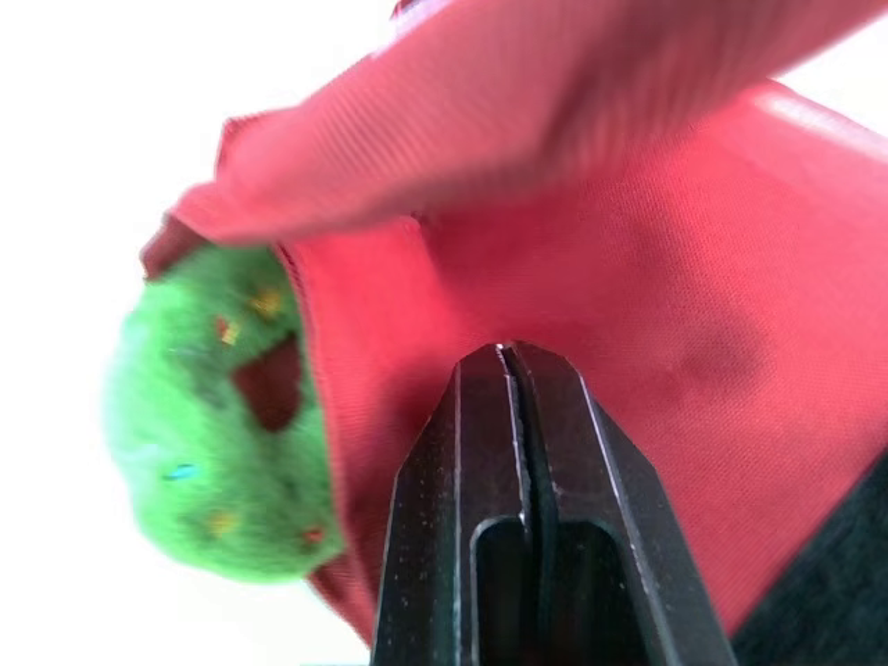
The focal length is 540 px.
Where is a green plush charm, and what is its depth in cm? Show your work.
Position in the image: (226, 472)
Edges: (177, 265), (251, 581)
Size in the image = √((251 - 177)² + (581 - 265)²) = 325 px
Physical size ≈ 5.4 cm
Depth = focal length · physical size / size in the image = 540 · 5.4 / 325 = 9.0 cm
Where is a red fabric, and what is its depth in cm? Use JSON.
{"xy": [701, 264], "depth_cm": 11.0}
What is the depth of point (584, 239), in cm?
11.2
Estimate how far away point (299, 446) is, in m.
0.087
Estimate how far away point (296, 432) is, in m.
0.087
